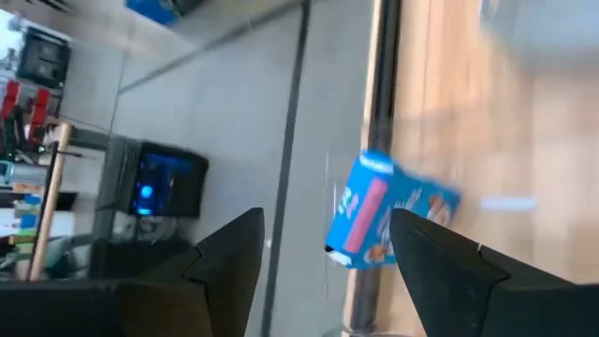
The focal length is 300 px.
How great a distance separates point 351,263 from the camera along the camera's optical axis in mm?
211

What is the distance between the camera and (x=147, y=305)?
0.041 metres

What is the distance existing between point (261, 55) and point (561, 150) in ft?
6.562

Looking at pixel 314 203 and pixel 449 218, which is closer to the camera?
pixel 449 218

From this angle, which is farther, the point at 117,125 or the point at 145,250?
the point at 117,125

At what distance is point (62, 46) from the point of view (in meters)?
4.208

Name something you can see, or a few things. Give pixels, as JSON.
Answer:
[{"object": "blue box", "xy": [388, 211]}]

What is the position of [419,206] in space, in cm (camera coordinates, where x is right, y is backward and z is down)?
(9.3, -23.9, 2.8)

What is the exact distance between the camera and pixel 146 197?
200.5cm

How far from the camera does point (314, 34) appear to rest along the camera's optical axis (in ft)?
5.630

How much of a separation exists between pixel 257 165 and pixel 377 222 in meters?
1.687

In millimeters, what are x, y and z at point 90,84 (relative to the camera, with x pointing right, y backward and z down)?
(-3493, -4949, -1428)

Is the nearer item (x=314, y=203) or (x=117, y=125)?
(x=314, y=203)

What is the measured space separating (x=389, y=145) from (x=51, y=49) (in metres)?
5.429

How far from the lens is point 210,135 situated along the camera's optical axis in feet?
7.556

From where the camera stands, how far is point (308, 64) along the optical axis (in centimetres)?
171.0

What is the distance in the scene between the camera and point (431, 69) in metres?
0.324

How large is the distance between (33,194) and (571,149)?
8.448 feet
